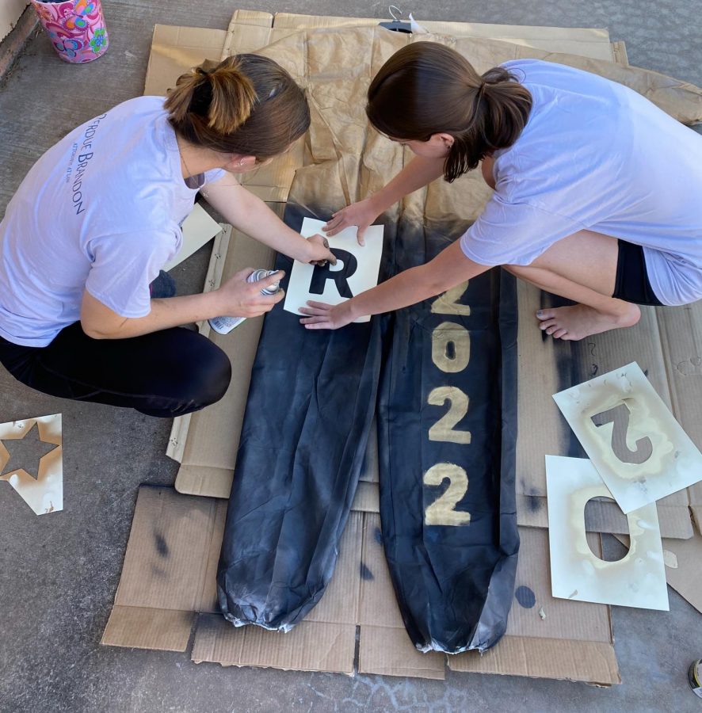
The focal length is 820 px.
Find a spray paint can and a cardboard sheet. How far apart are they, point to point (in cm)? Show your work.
Spray paint can: pixel (237, 321), depth ≈ 170.3 cm
Cardboard sheet: pixel (343, 610), depth ≈ 156.8 cm
Difference in the image plane ≈ 59.9 cm
Depth difference = 170.3 − 156.8 = 13.5 cm
Total distance = √(difference in the image plane² + depth difference²) = √(59.9² + 13.5²) = 61.4 cm
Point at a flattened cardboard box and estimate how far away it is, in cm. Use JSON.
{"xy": [532, 343], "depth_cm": 175.3}
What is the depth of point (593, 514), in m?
1.637
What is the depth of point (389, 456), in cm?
163.6
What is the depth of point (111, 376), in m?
1.479
